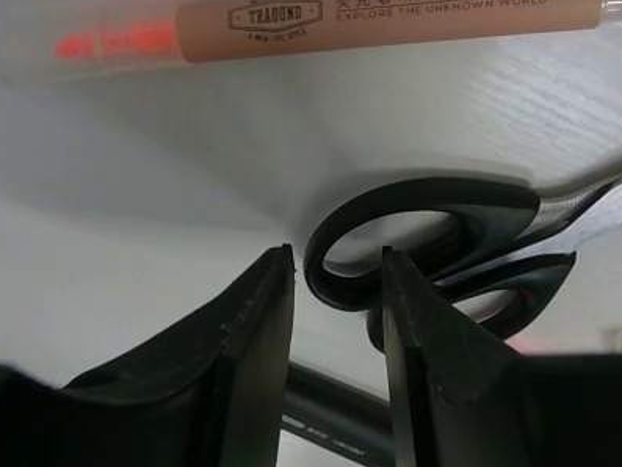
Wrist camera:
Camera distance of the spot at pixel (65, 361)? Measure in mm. 220 millimeters.
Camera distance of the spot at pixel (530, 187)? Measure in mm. 139 millimeters.
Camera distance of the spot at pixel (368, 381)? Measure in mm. 209 millimeters.
